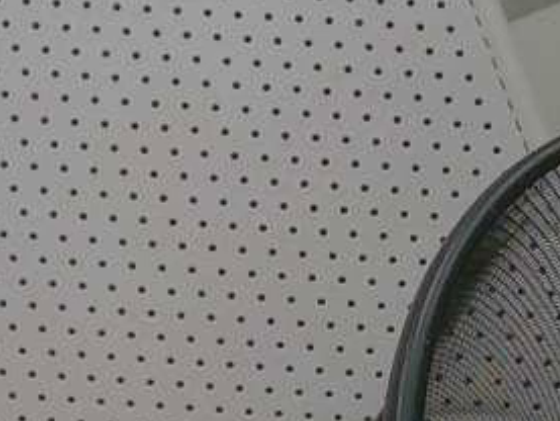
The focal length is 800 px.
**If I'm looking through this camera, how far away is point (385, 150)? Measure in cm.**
Roughly 48.0 centimeters.

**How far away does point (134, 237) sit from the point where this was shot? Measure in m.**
0.492 meters from the camera.

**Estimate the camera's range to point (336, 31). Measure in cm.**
About 48.3 centimeters.

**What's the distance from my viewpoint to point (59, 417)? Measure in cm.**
Estimated at 49.5 centimeters.

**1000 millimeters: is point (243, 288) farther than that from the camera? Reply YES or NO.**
NO

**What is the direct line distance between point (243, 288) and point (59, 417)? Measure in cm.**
The distance is about 13.9 centimeters.

